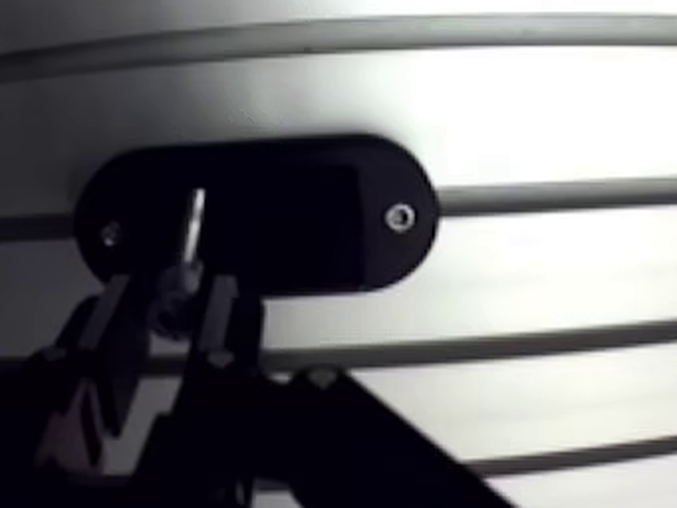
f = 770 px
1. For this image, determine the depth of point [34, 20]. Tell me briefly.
Estimated at 19.8 centimetres.
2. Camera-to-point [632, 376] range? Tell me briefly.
Around 24.8 centimetres.
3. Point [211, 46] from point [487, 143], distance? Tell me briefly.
Somewhere around 8.4 centimetres.
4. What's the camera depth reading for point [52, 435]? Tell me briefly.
The depth is 11.3 centimetres.
